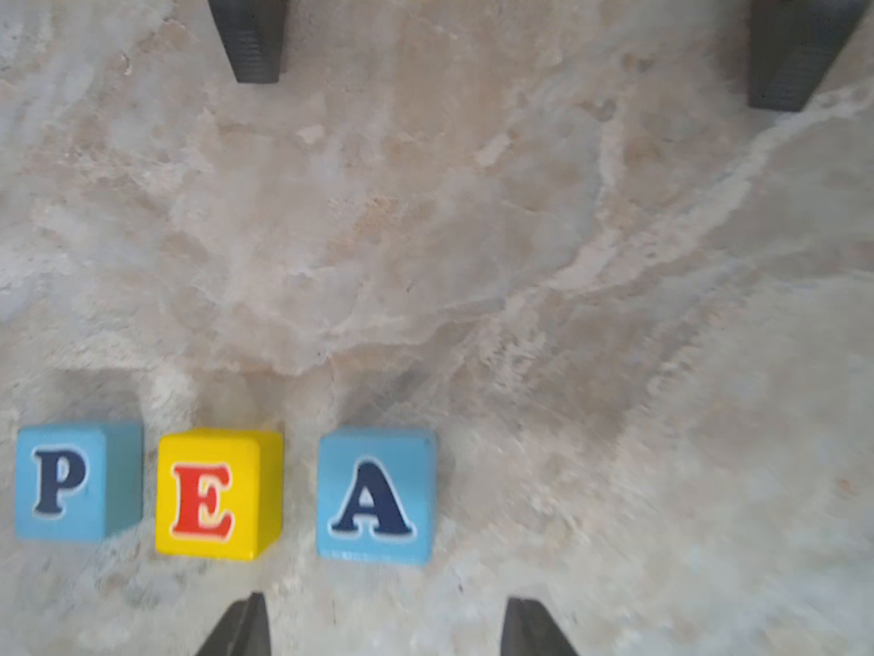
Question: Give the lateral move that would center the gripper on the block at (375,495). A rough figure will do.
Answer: left 4 millimeters

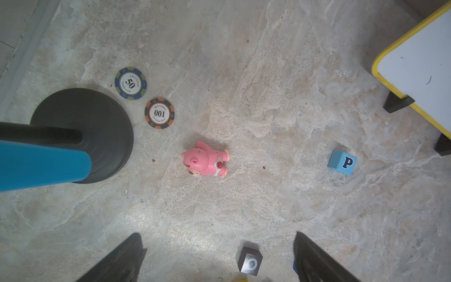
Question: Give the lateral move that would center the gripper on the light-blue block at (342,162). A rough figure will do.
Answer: right 190 millimeters

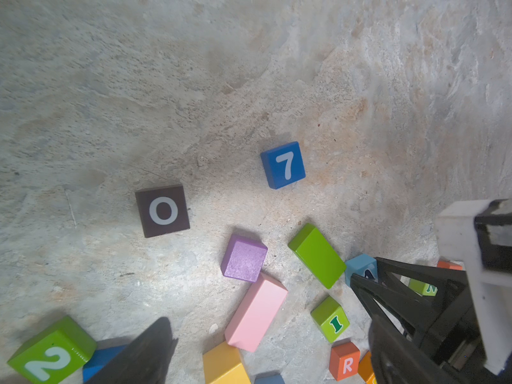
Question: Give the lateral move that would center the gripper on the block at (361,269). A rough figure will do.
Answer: right 91 millimeters

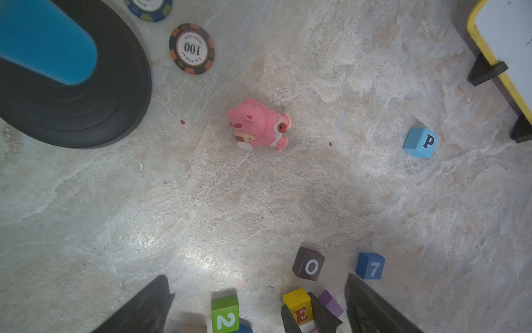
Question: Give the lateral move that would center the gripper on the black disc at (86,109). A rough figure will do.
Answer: left 133 millimeters

